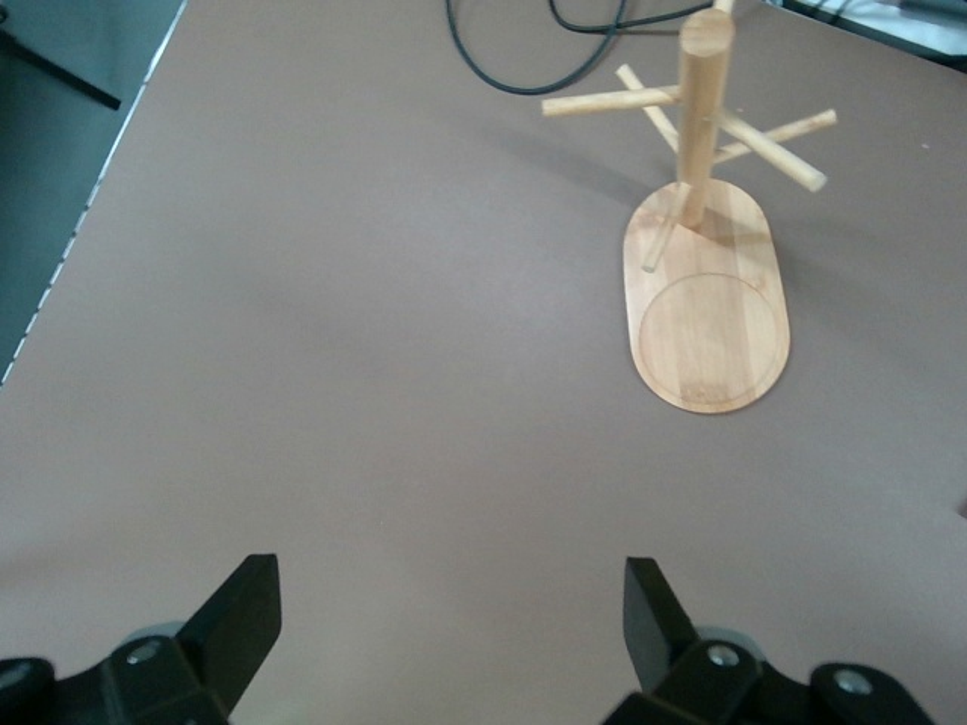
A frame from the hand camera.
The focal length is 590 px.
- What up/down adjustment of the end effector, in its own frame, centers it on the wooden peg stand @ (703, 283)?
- Move 108 mm up.
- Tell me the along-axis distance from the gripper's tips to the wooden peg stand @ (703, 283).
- 383 mm ahead.
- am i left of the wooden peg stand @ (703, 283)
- Yes.
